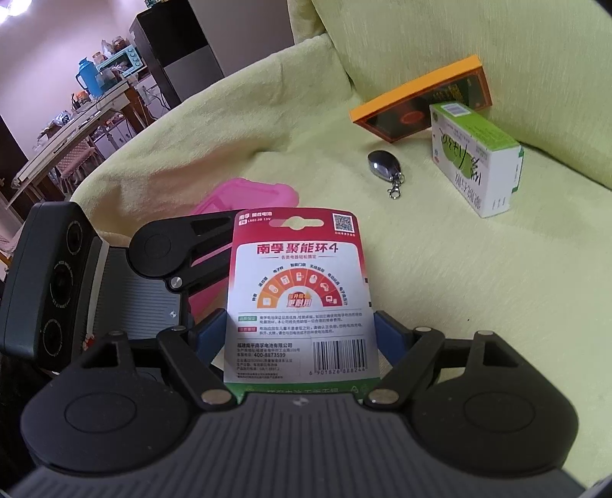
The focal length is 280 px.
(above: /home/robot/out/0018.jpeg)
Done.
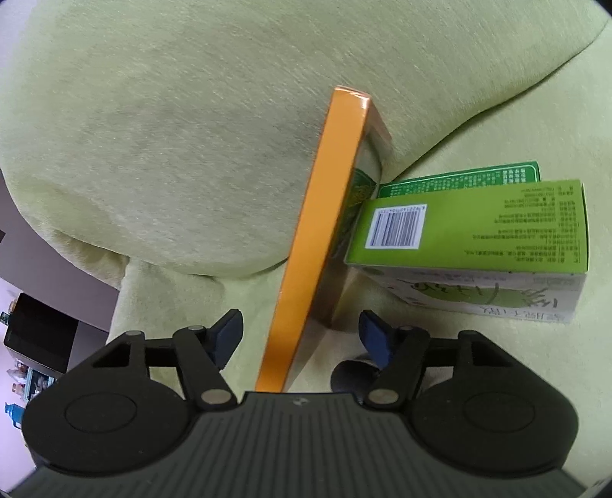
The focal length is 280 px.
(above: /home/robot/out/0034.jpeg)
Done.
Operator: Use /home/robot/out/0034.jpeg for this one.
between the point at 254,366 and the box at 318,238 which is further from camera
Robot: the point at 254,366
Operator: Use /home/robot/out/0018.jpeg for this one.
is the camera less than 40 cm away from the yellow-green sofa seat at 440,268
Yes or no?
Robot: Yes
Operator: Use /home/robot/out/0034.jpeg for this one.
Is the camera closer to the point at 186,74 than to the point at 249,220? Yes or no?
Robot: Yes
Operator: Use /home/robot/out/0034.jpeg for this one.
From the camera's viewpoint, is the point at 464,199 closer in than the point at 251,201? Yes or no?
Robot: Yes
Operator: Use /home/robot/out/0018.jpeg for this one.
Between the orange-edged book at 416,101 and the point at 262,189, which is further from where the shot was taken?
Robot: The point at 262,189, it's more distant.
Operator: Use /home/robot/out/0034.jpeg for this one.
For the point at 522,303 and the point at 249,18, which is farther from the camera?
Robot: Probably the point at 249,18.
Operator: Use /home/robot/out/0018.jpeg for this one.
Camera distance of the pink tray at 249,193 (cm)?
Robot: 40.5 cm or so.
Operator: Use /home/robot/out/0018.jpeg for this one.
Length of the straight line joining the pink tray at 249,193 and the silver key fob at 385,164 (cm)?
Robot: 19.4 cm or so.
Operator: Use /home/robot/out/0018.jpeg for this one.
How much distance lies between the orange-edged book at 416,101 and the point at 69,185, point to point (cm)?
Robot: About 290.6 cm.
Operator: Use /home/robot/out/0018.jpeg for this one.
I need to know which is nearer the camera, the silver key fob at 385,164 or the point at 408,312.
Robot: The point at 408,312 is closer.
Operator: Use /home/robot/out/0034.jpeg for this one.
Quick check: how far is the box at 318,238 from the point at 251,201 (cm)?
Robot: I get 13.2 cm.
